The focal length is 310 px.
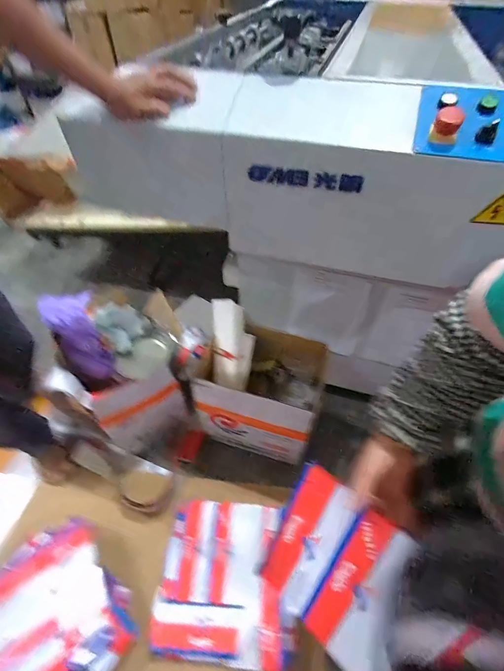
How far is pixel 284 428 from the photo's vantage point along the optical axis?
0.928m

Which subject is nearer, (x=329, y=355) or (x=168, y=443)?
(x=329, y=355)

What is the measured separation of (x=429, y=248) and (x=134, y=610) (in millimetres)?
1166

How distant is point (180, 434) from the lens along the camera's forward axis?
115.7 centimetres

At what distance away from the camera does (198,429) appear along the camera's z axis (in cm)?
116.7

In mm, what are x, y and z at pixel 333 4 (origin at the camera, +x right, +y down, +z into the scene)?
(378, -1546, 1460)

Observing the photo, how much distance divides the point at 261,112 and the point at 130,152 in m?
0.306

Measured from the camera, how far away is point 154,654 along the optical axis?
78.1cm

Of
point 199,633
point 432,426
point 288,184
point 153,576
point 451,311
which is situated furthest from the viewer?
point 153,576

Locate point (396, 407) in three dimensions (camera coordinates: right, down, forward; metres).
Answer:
(0.195, 0.097, 0.422)

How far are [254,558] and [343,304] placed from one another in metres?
0.764

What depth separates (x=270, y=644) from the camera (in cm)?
77.9

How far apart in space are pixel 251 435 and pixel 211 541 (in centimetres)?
32.0

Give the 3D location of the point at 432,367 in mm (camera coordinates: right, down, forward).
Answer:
(229, 41, 397)

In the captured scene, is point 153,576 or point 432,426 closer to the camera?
point 432,426

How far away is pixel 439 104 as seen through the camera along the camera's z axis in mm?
507

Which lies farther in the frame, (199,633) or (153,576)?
(153,576)

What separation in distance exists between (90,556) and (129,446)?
0.325 metres

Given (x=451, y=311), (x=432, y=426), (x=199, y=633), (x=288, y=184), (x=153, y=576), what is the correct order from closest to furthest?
(x=451, y=311) → (x=432, y=426) → (x=288, y=184) → (x=199, y=633) → (x=153, y=576)

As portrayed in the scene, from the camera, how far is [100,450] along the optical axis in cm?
109.2

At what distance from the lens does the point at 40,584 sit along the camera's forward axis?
2.613ft

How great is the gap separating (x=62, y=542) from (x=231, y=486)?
1.660 ft

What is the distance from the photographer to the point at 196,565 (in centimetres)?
88.5
